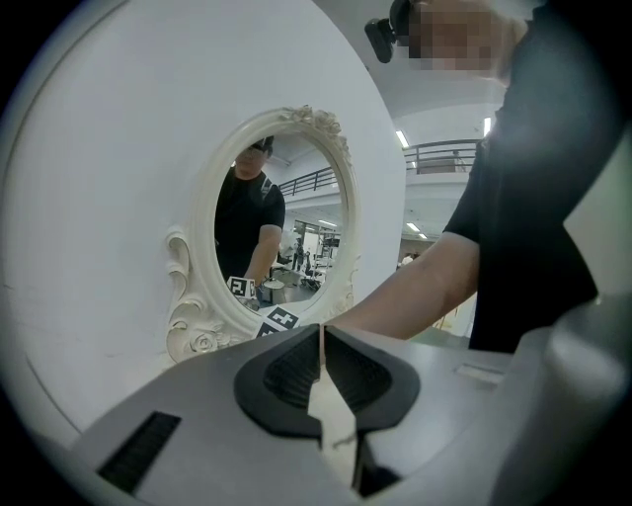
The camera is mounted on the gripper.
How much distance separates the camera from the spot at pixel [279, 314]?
271 millimeters.

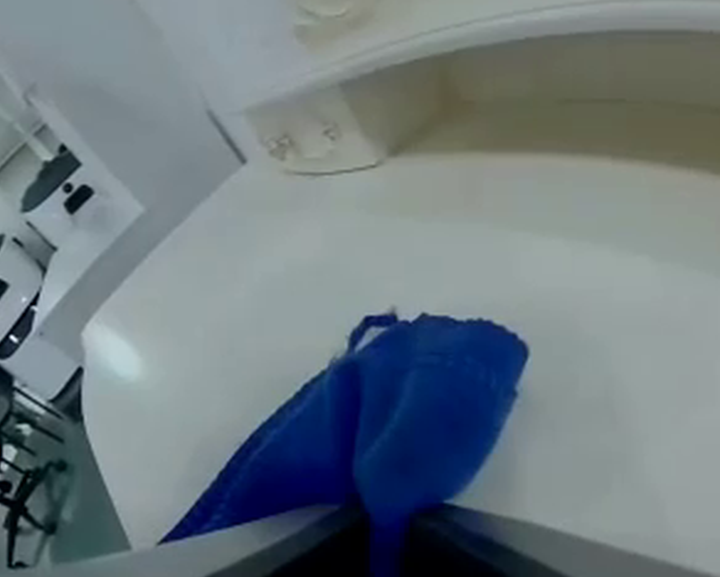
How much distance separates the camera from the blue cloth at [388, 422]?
102 millimeters.

